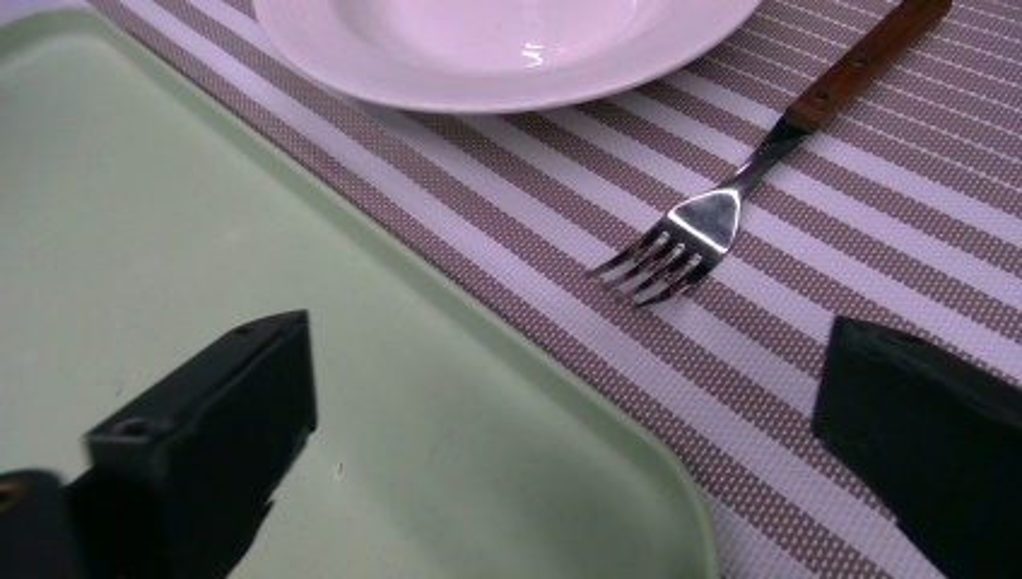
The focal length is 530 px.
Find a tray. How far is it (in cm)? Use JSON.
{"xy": [478, 474], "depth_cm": 14.3}
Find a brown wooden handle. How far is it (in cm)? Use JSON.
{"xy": [835, 90], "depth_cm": 18.8}
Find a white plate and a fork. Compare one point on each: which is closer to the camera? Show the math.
White plate: pixel (415, 54), depth ~ 22.1 cm
Fork: pixel (676, 254), depth ~ 17.3 cm
Compare the depths: 17.3 < 22.1
Closer to the camera: fork
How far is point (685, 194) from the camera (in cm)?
18.5
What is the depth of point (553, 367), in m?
0.144
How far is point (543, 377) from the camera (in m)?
0.148
